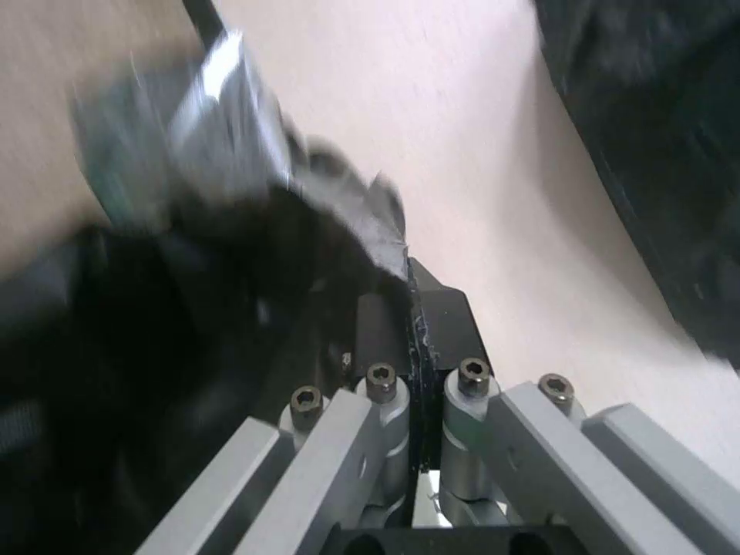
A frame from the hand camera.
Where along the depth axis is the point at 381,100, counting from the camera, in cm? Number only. 47.3
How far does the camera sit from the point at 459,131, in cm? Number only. 42.3
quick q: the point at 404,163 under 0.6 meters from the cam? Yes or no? Yes
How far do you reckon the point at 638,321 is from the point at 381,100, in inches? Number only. 13.3
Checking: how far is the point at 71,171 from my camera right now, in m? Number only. 0.419
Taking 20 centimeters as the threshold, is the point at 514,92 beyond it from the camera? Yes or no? Yes
